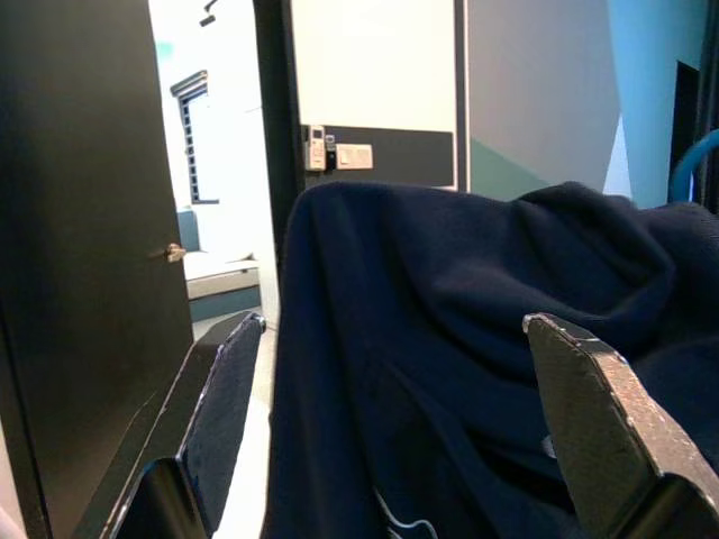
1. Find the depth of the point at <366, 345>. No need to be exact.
approx. 8 inches
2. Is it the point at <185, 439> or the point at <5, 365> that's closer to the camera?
the point at <185, 439>
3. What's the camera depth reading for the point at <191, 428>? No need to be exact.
approx. 3 inches
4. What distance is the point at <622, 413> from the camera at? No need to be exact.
approx. 3 inches
